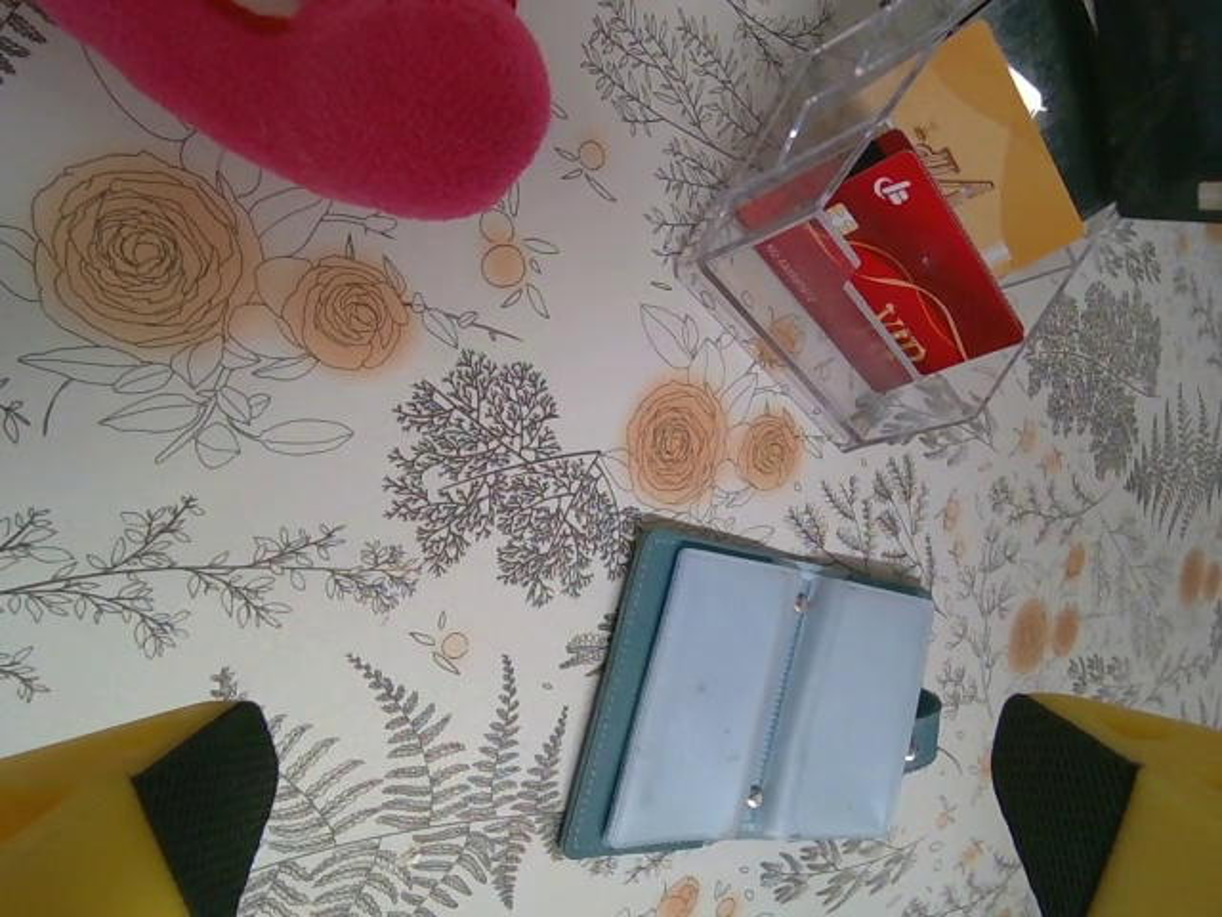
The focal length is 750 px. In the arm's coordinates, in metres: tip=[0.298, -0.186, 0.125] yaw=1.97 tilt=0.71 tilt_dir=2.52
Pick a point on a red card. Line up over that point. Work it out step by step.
Red card: pixel (898, 268)
Where the gripper would land: (364, 564)
Error right in the picture ≈ 0.156 m
Error up in the picture ≈ 0.079 m
Picture right, in the arm's axes = (cos(yaw), sin(yaw)) = (cos(1.97), sin(1.97)) = (-0.389, 0.921)
Picture up, in the arm's axes = (-sin(yaw), cos(yaw)) = (-0.921, -0.389)
Move = error right * picture right + error up * picture up = 0.156 * (-0.389, 0.921) + 0.079 * (-0.921, -0.389) = (-0.133, 0.113) m
Goal = tip + move = (0.298, -0.186) + (-0.133, 0.113) = (0.165, -0.073) m
Distance to move = sqrt((-0.133)^2 + 0.113^2) = 0.175 m
Lined up already (within 0.02 m)? 0.175 >= 0.02, so no
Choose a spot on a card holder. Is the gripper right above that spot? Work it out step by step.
Card holder: pixel (764, 711)
Where the gripper would land: (364, 564)
Error right in the picture ≈ 0.128 m
Error up in the picture ≈ -0.069 m
Picture right, in the arm's axes = (cos(yaw), sin(yaw)) = (cos(1.97), sin(1.97)) = (-0.389, 0.921)
Picture up, in the arm's axes = (-sin(yaw), cos(yaw)) = (-0.921, -0.389)
Move = error right * picture right + error up * picture up = 0.128 * (-0.389, 0.921) + (-0.069) * (-0.921, -0.389) = (0.014, 0.145) m
Goal = tip + move = (0.298, -0.186) + (0.014, 0.145) = (0.312, -0.041) m
Distance to move = sqrt(0.014^2 + 0.145^2) = 0.146 m
Lined up (within 0.02 m)? 0.146 >= 0.02, so no
